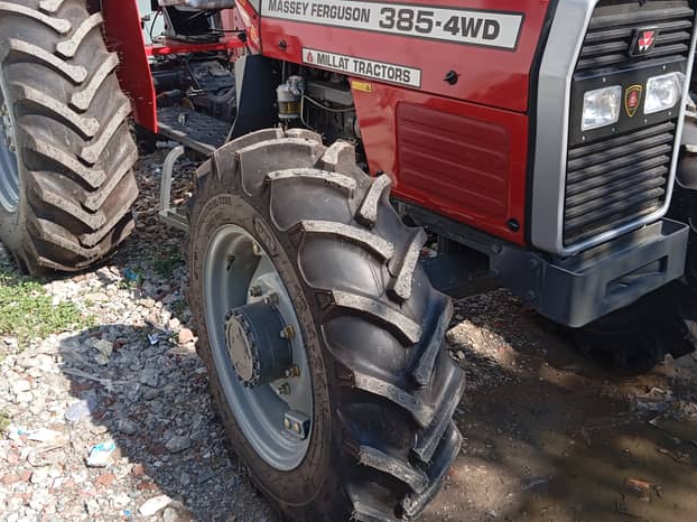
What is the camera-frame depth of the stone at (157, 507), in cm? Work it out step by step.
Edges: (140, 514), (169, 496)
Actual size parallel to the image plane ≈ 10.5 cm
Size in pixels = sqrt((169 - 140)^2 + (514 - 496)^2) = 34 px
Focal length ≈ 760 px
Distance = focal length * actual size / size in pixels = 760 * 10.5 / 34 = 234.7 cm
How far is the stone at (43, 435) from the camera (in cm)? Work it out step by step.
Edges: (28, 432), (63, 439)
Actual size parallel to the image plane ≈ 12.3 cm
Size in pixels = sqrt((63 - 28)^2 + (439 - 432)^2) = 36 px
Distance = focal length * actual size / size in pixels = 760 * 12.3 / 36 = 259.7 cm
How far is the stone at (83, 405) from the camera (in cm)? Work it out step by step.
Edges: (65, 419), (98, 399)
Actual size parallel to the image plane ≈ 14.3 cm
Size in pixels = sqrt((98 - 65)^2 + (419 - 399)^2) = 39 px
Distance = focal length * actual size / size in pixels = 760 * 14.3 / 39 = 278.7 cm
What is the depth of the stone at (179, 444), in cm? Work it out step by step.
Edges: (166, 448), (190, 439)
Actual size parallel to the image plane ≈ 8.8 cm
Size in pixels = sqrt((190 - 166)^2 + (448 - 439)^2) = 26 px
Distance = focal length * actual size / size in pixels = 760 * 8.8 / 26 = 257.2 cm
